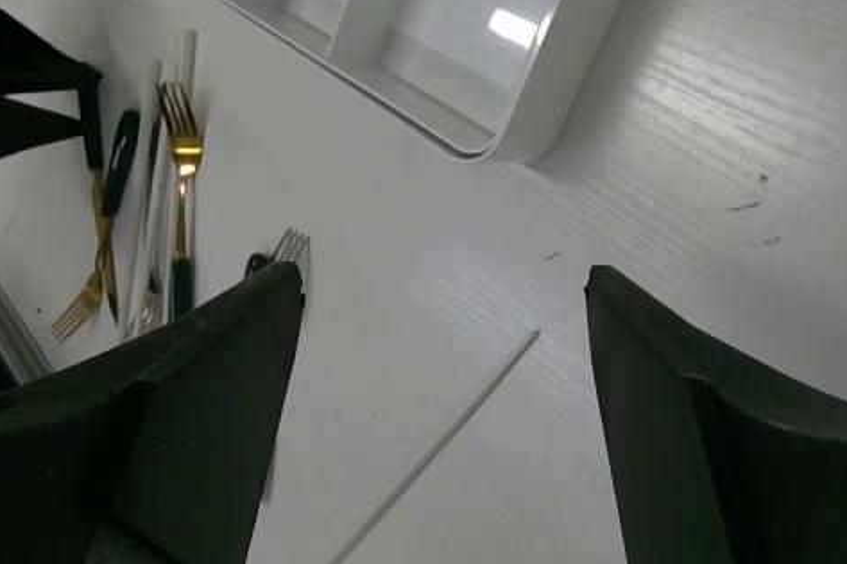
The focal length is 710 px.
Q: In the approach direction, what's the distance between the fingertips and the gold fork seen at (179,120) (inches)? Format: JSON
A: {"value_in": 9.2}
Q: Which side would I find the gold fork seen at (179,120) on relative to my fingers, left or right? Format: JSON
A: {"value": "left"}
